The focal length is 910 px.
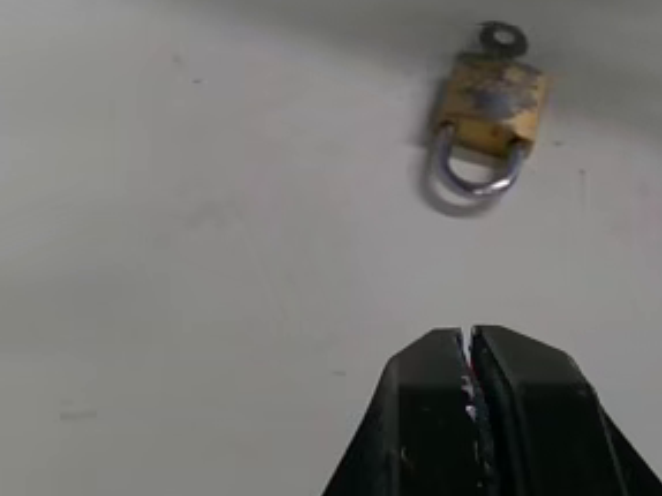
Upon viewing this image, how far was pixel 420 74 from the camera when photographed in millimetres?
218

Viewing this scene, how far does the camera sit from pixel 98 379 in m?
0.168

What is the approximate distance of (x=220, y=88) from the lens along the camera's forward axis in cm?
21.3

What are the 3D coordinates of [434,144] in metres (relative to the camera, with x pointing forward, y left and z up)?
(0.205, -0.023, 0.023)

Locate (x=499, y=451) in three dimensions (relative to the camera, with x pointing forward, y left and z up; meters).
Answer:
(0.072, -0.014, -0.016)

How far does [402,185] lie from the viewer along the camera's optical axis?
7.82 inches

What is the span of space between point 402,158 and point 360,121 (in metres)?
0.014

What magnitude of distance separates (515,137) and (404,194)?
28 mm

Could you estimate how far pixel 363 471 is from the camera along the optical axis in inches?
2.78

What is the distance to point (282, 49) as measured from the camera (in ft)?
0.726

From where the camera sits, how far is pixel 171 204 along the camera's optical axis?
0.633ft

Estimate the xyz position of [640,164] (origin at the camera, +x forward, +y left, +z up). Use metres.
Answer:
(0.206, -0.071, 0.019)

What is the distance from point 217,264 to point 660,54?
126 millimetres

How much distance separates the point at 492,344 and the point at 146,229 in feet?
0.386

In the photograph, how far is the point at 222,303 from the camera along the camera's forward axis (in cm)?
17.9

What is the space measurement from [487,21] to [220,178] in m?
0.083

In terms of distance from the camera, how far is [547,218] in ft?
0.642
